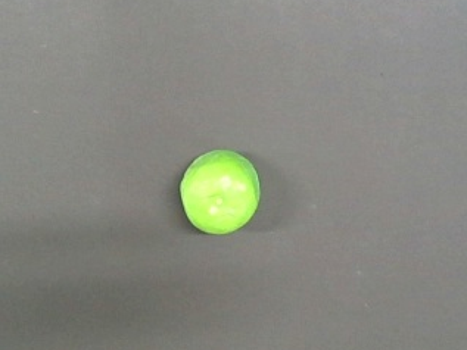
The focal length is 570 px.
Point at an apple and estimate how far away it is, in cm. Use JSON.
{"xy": [220, 193], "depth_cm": 51.3}
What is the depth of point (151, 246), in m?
0.59
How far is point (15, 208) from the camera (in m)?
0.58
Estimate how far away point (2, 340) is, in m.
0.61
